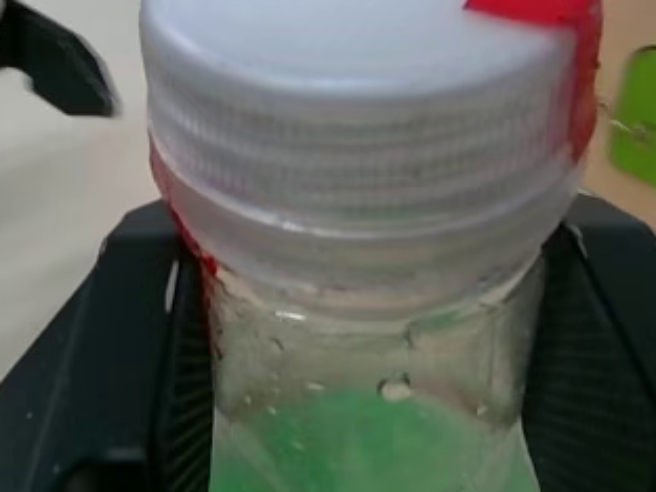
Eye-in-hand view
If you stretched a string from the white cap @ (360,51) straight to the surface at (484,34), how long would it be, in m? 0.009
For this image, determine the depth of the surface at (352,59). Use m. 0.058
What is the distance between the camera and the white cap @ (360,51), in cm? 5.9
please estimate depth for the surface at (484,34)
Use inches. 2.4
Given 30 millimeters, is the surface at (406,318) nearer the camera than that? No
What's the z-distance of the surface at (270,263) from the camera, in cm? 6.7
